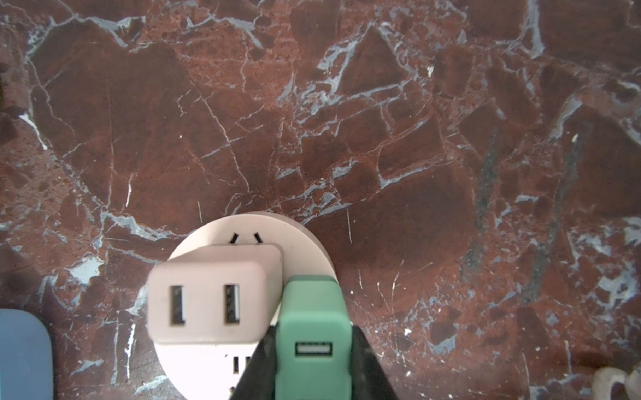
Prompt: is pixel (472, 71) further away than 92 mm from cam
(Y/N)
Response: Y

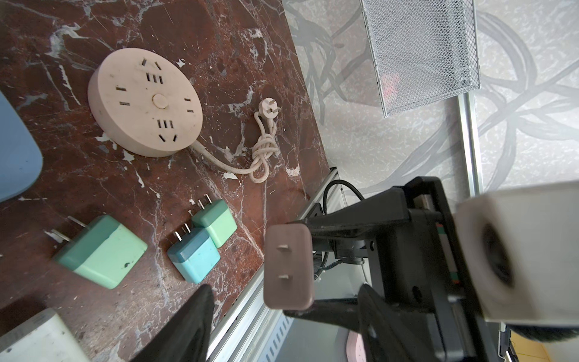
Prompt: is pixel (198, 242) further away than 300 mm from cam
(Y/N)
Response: N

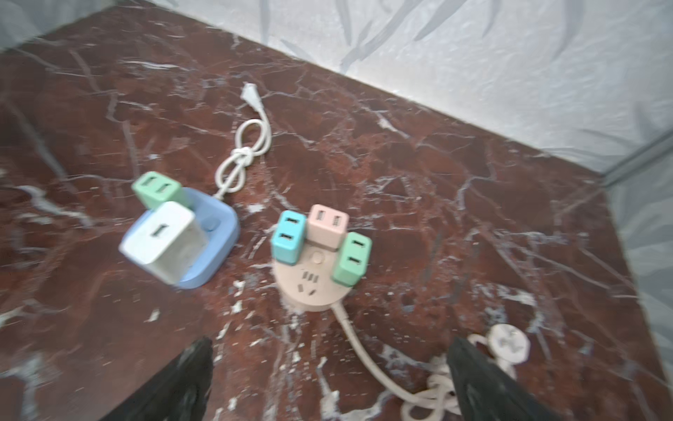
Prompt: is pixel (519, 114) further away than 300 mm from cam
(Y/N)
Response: Y

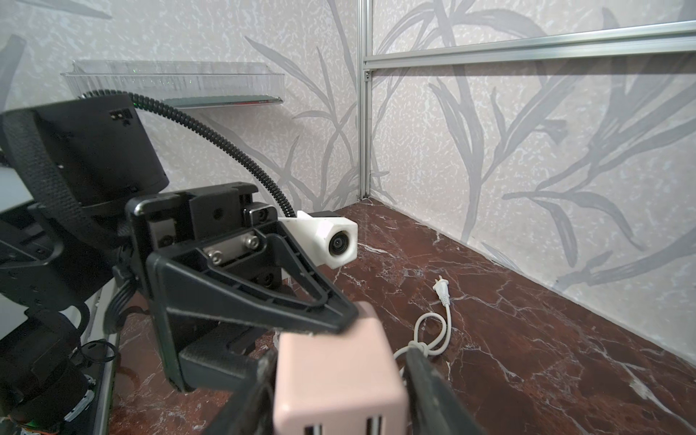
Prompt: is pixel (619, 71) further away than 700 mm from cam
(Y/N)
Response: N

